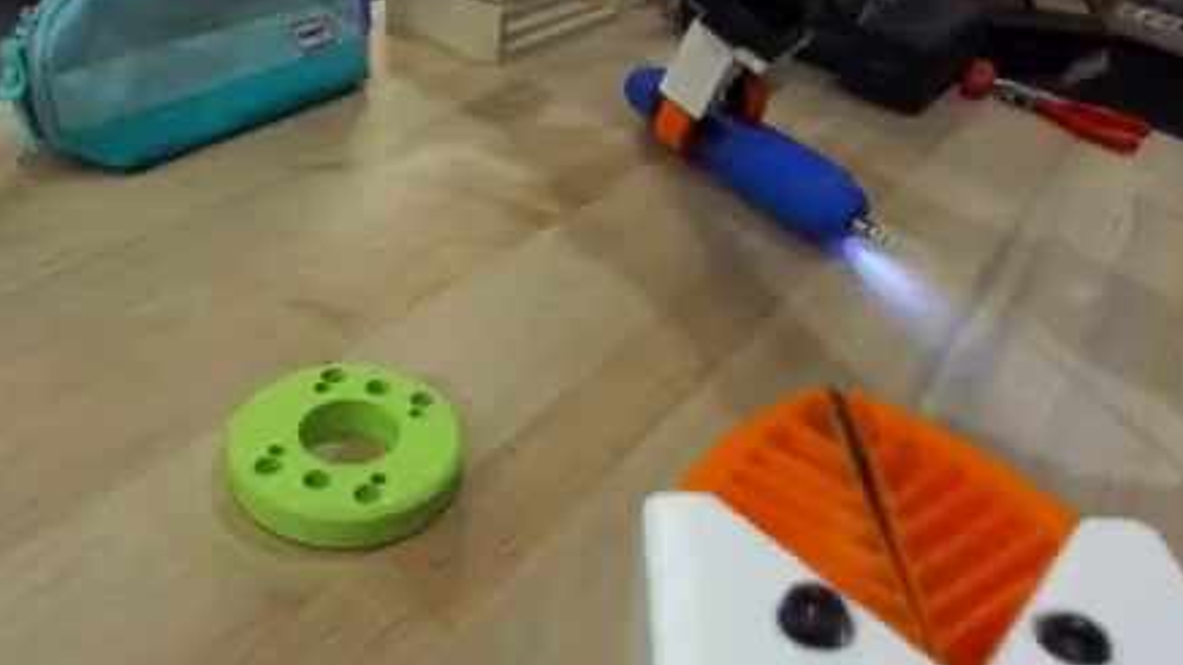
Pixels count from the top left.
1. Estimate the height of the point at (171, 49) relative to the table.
0.053 m
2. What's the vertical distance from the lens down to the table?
0.283 m
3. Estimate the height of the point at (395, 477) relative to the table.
0.020 m
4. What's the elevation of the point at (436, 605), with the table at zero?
0.000 m
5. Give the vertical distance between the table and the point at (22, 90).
0.047 m
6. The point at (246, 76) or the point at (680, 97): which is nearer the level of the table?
The point at (246, 76)
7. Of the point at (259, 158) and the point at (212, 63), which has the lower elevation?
The point at (259, 158)
